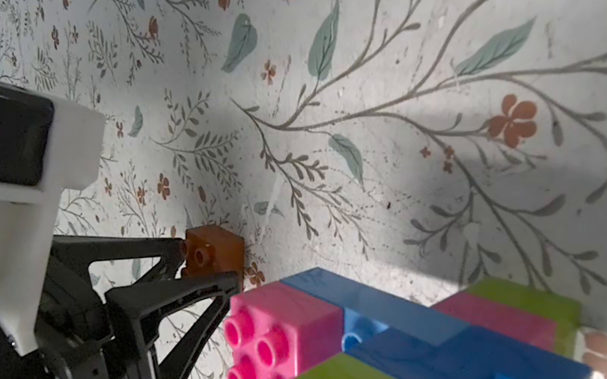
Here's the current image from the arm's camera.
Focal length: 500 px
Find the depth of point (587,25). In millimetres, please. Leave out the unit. 144
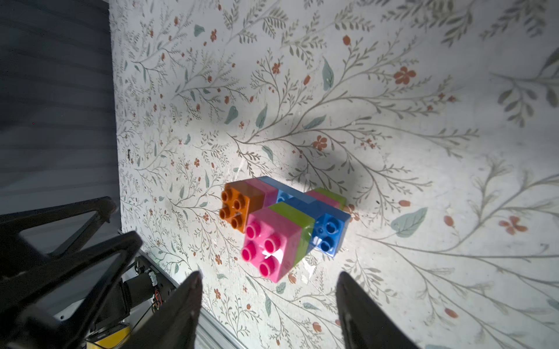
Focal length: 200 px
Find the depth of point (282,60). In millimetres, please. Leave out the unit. 238
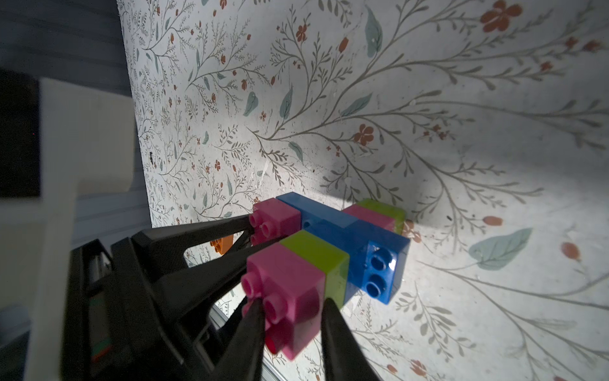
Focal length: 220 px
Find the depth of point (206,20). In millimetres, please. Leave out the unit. 288
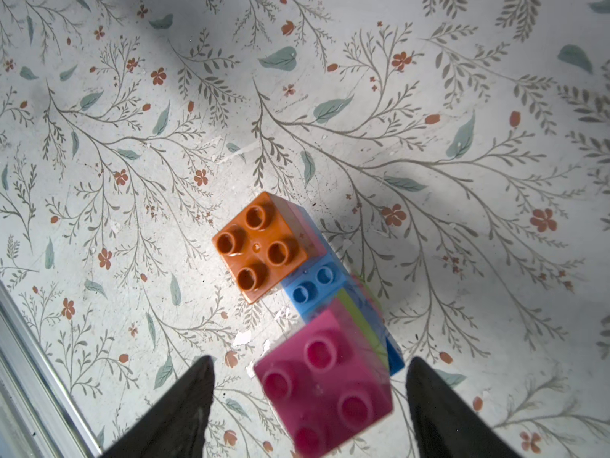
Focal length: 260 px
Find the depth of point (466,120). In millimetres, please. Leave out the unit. 172
